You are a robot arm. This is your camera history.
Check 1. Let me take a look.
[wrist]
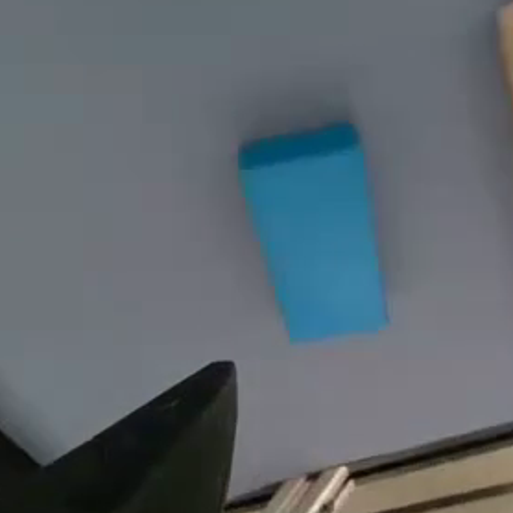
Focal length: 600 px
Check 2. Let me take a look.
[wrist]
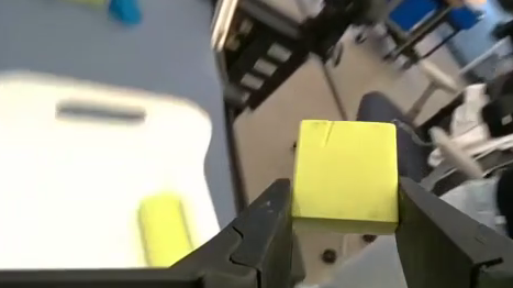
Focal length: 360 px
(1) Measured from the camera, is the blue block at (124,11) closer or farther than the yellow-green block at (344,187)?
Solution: Farther.
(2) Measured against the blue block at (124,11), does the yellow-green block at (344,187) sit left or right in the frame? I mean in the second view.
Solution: Right.
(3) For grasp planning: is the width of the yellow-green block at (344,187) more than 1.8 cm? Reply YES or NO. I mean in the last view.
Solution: YES.
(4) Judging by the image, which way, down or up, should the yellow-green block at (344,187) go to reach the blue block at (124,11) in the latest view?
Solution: Up.
